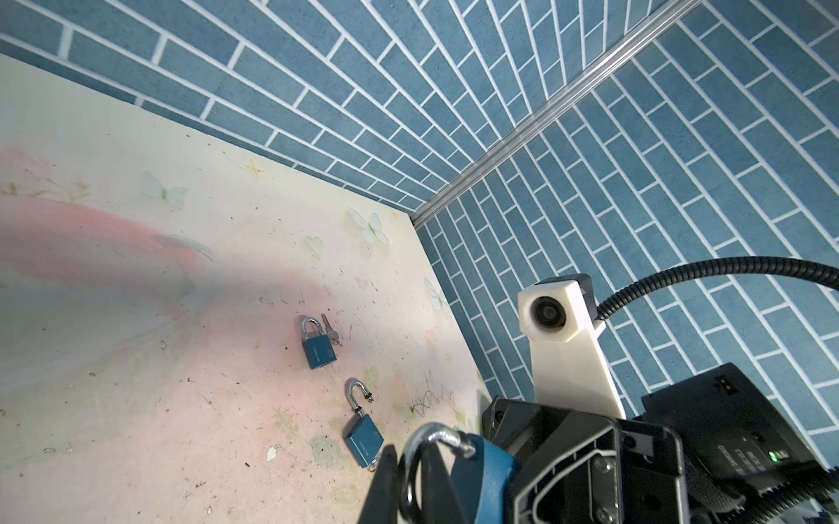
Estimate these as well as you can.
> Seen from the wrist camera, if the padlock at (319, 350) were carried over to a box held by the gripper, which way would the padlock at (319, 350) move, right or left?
Right.
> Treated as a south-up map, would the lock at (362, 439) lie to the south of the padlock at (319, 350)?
No.
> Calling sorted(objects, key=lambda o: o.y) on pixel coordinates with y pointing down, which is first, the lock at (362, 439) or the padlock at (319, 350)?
The padlock.
